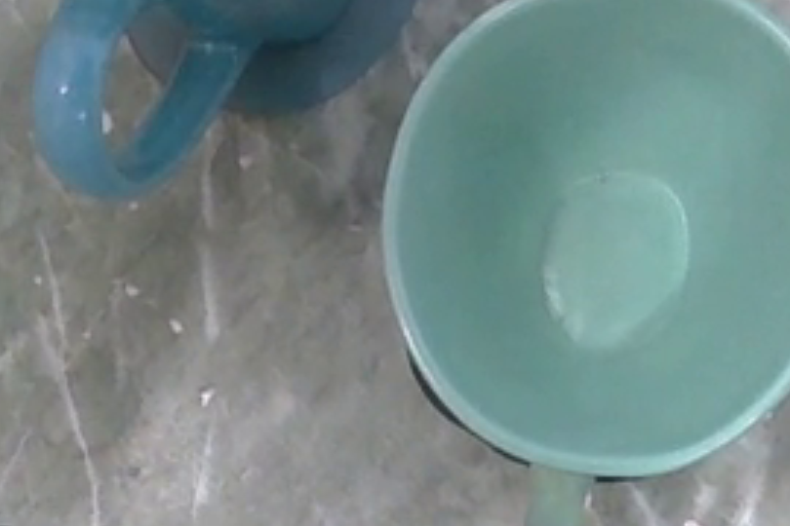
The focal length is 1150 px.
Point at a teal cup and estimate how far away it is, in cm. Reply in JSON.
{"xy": [618, 220], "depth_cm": 26.9}
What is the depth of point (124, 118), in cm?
30.7
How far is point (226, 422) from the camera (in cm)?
29.9
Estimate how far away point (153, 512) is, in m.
0.303
